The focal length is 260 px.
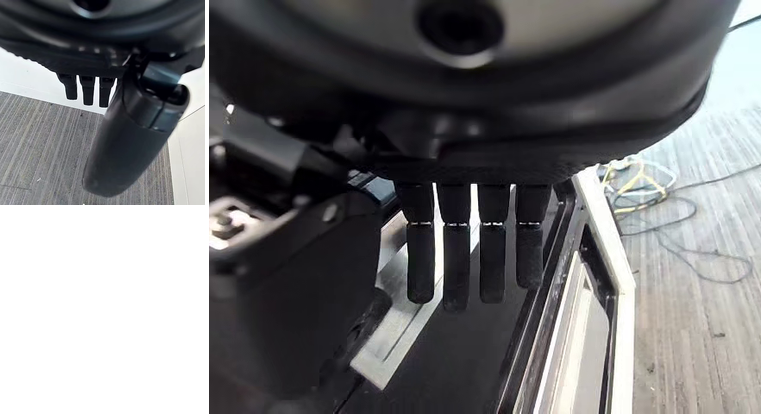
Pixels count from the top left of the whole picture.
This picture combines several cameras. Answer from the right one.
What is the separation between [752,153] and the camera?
89.3 centimetres

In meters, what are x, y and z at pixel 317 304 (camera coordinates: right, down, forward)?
(-0.047, 0.025, 0.074)

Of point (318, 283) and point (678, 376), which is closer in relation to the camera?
point (318, 283)

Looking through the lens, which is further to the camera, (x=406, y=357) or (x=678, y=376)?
(x=678, y=376)

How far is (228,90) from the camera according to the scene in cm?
4.6

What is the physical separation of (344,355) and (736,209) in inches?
40.45

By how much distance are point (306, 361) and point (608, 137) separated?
0.108 metres

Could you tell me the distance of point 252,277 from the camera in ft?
0.182

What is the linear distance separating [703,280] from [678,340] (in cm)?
17.8

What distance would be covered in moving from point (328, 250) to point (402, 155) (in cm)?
3.3

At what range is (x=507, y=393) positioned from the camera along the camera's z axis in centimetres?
19.9

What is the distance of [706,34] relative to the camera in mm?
42

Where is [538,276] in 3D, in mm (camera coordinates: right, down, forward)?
(28, 31, 135)

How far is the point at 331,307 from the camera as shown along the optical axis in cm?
7.9

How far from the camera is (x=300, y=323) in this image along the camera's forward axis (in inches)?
2.92

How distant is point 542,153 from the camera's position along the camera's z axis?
62 millimetres

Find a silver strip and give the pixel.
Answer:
(402,323)
